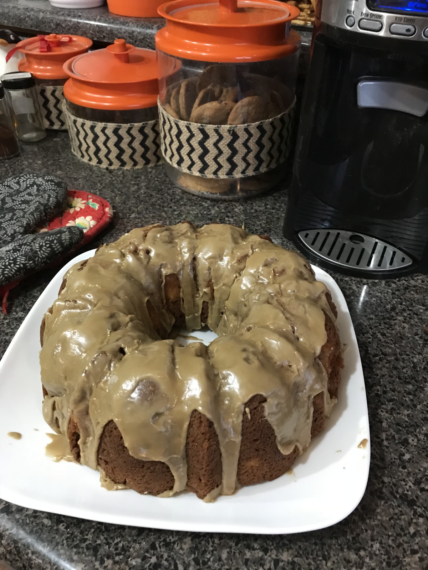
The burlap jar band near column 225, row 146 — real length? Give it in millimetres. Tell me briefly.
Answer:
That's around 149 mm.
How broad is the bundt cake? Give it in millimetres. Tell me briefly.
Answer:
It's about 243 mm across.
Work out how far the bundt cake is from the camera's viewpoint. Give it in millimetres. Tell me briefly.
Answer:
The depth is 476 mm.
